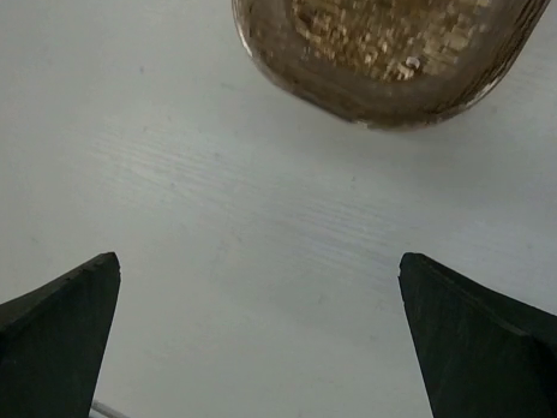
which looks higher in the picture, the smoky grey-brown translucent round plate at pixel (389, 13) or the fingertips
the smoky grey-brown translucent round plate at pixel (389, 13)
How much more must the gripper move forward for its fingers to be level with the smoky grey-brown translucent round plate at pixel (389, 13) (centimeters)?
14.2 centimeters
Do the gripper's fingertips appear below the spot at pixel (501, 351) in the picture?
no
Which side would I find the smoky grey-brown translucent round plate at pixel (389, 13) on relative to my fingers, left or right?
right
